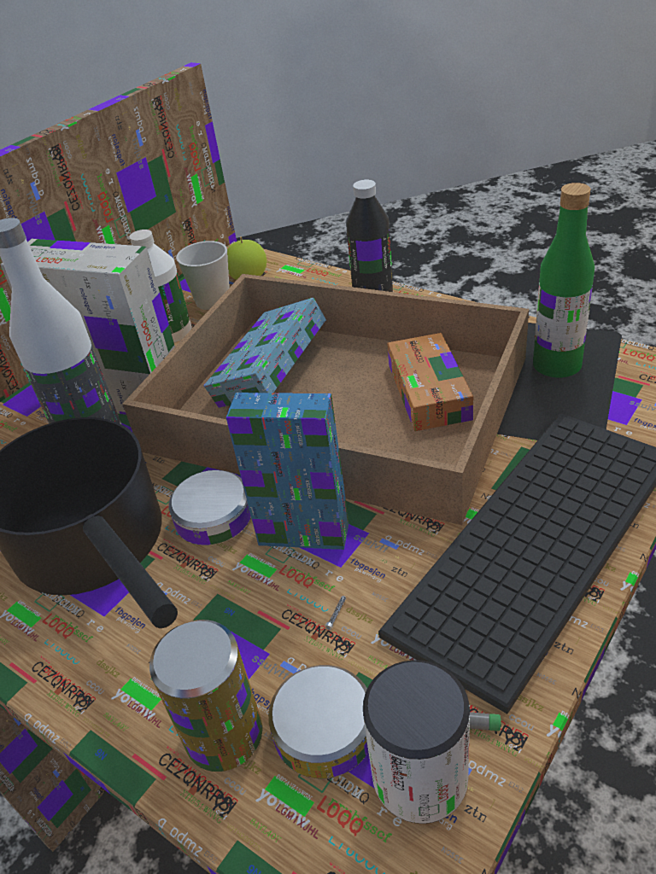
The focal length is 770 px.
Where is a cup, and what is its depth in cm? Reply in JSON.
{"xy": [205, 276], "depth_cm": 112.4}
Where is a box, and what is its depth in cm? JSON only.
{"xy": [430, 382], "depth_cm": 91.4}
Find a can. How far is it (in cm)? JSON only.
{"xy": [209, 508], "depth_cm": 80.5}
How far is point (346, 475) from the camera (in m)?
0.82
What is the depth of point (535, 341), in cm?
95.5
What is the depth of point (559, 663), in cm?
66.7
